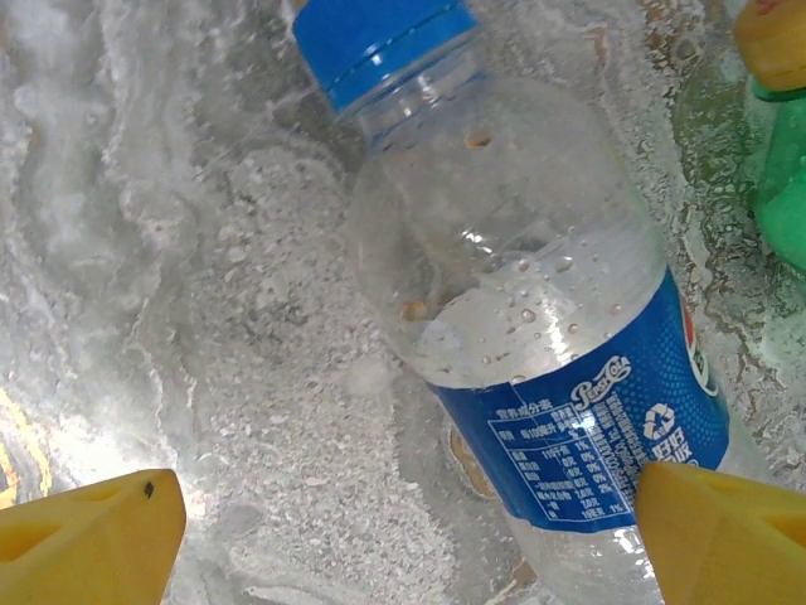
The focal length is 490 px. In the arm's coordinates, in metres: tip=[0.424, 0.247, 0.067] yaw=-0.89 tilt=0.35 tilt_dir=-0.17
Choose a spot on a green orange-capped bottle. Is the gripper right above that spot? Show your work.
Green orange-capped bottle: at (783, 165)
Spot straight below the gripper: (364, 396)
Offset right in the picture ≈ 0.134 m
Offset up in the picture ≈ 0.062 m
Picture right, in the arm's axes = (cos(yaw), sin(yaw)) = (cos(-0.89), sin(-0.89)) = (0.629, -0.777)
Picture up, in the arm's axes = (-sin(yaw), cos(yaw)) = (0.777, 0.629)
Move = offset right · picture right + offset up · picture up = 0.134 · (0.629, -0.777) + 0.062 · (0.777, 0.629) = (0.132, -0.065) m
Goal = tip + move = (0.424, 0.247) + (0.132, -0.065) = (0.556, 0.182) m
Distance to move = √(0.132² + (-0.065)²) = 0.147 m
Lined up (within 0.02 m)? 0.147 ≥ 0.02, so no
